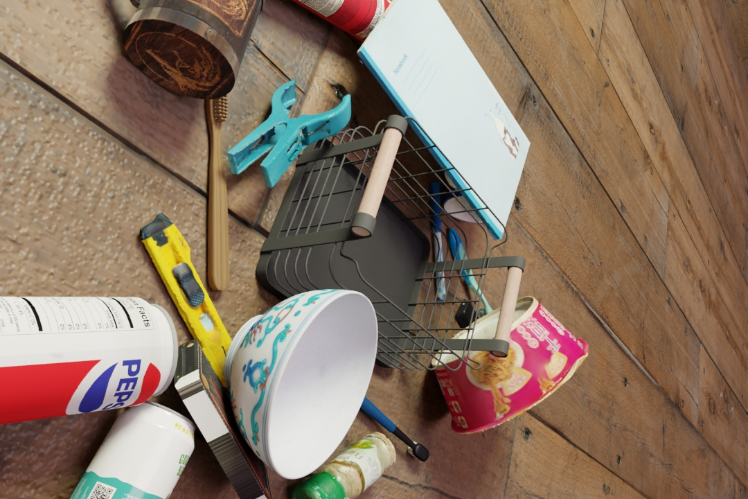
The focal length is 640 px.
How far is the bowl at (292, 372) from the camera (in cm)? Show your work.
Opposite edges: (301, 293), (301, 478)
Actual size ≈ 14.2 cm
Apparent size = 478 − 293 = 185 px
Depth = focal length × actual size / apparent size = 640 × 14.2 / 185 = 49.1 cm
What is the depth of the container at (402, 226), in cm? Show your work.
Opposite edges: (282, 198), (508, 346)
Actual size ≈ 25.5 cm
Apparent size = √((508 − 282)² + (346 − 198)²) = 270 px
Depth = focal length × actual size / apparent size = 640 × 25.5 / 270 = 60.4 cm
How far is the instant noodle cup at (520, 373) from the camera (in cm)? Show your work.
Opposite edges: (451, 426), (582, 339)
Actual size ≈ 17.6 cm
Apparent size = √((582 − 451)² + (426 − 339)²) = 157 px
Depth = focal length × actual size / apparent size = 640 × 17.6 / 157 = 71.7 cm
